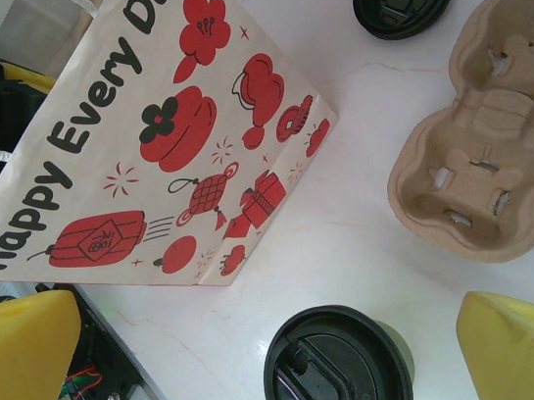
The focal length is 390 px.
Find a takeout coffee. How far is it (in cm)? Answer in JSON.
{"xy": [339, 366], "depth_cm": 21.4}
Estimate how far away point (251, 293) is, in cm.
38.9
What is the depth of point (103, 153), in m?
0.21
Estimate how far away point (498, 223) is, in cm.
28.9
